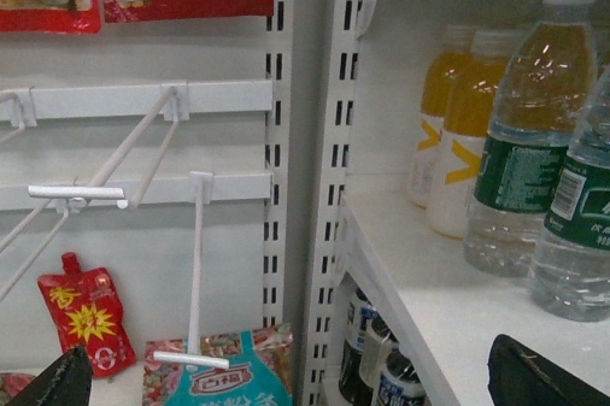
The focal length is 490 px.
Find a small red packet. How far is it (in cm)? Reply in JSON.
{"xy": [81, 298], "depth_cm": 60.6}
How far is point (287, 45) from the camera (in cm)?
50.1
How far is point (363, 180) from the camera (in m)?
0.575
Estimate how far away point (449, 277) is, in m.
0.418
